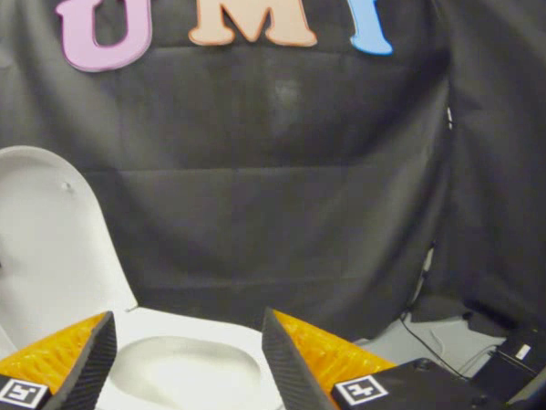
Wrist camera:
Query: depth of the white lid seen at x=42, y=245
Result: 0.392 meters
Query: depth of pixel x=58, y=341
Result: 0.089 meters
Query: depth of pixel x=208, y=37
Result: 0.634 meters
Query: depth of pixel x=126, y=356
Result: 0.440 meters
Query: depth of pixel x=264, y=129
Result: 0.771 meters
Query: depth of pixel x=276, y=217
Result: 0.843 meters
